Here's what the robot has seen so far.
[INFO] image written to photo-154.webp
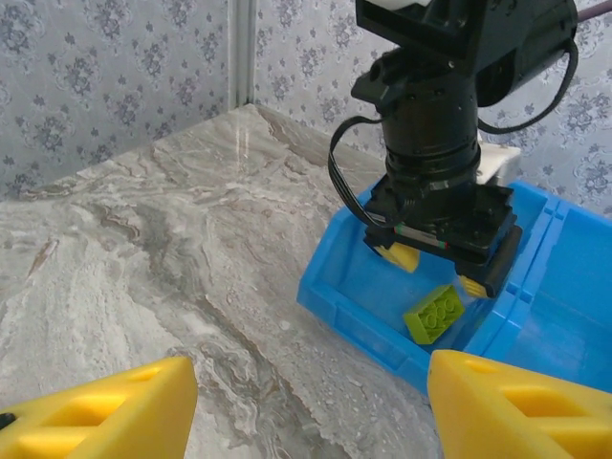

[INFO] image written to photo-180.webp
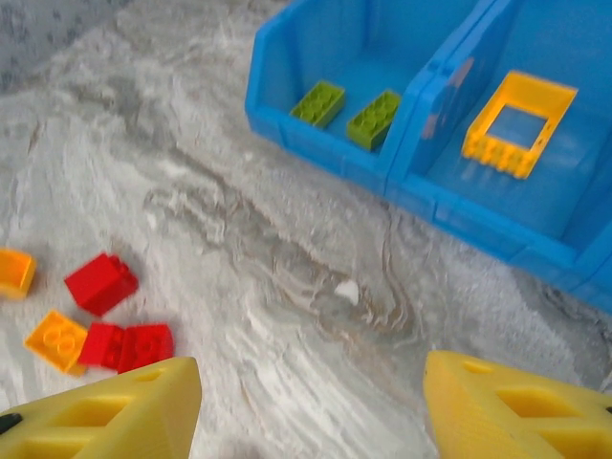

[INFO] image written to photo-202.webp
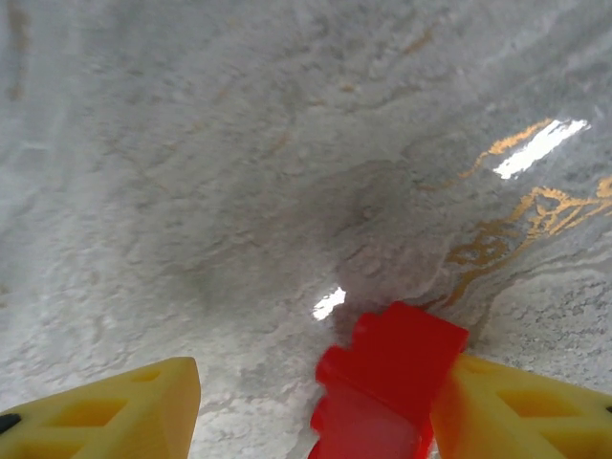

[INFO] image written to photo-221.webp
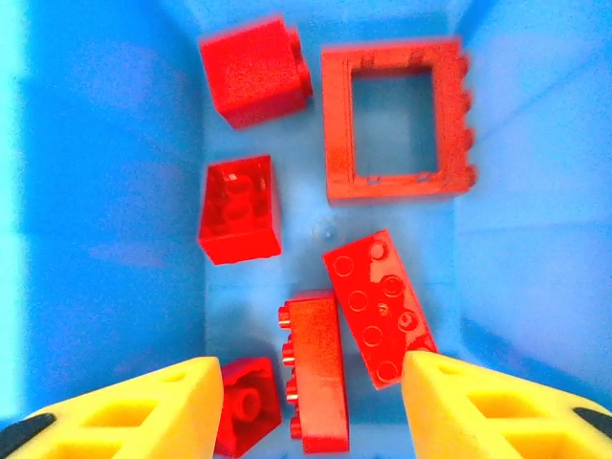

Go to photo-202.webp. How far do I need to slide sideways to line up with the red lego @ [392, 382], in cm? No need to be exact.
About 2 centimeters to the right.
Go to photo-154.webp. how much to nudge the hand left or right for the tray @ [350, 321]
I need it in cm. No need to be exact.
4 centimeters to the right to line up with the tray @ [350, 321].
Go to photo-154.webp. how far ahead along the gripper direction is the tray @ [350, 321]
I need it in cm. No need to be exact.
Roughly 19 centimeters ahead of the tips.
